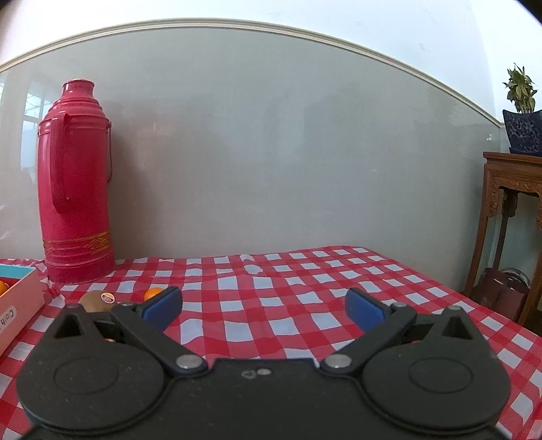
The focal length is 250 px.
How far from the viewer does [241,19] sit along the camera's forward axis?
45.2cm

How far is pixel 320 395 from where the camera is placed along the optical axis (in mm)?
46

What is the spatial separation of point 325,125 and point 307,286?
0.390 metres

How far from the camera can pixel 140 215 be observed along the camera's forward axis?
0.506 meters

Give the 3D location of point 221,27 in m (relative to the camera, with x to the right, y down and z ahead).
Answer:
(-0.104, -0.486, 0.453)

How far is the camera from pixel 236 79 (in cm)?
49.6

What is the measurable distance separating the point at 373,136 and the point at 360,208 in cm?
20.3

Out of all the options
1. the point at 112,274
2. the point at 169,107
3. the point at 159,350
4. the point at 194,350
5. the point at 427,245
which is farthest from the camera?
the point at 427,245

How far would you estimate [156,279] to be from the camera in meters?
0.410

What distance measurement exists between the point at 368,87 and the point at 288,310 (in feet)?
2.013

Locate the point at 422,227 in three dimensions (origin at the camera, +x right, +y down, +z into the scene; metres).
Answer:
(0.513, -0.007, 0.710)

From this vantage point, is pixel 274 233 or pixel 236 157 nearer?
pixel 236 157

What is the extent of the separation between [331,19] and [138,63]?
1.760 feet

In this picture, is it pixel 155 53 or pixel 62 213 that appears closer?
pixel 62 213

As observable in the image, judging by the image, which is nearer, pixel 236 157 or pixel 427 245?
pixel 236 157

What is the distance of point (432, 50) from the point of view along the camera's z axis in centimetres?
61.6

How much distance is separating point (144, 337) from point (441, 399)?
0.271 feet

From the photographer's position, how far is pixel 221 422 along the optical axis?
0.039 m

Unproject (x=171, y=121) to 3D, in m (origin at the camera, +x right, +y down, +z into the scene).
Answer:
(-0.201, -0.235, 0.482)

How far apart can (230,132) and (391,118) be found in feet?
1.513

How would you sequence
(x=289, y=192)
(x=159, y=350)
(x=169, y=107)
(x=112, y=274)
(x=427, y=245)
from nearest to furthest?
(x=159, y=350), (x=112, y=274), (x=169, y=107), (x=289, y=192), (x=427, y=245)

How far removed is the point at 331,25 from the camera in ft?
1.709

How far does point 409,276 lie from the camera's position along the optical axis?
1.422 feet
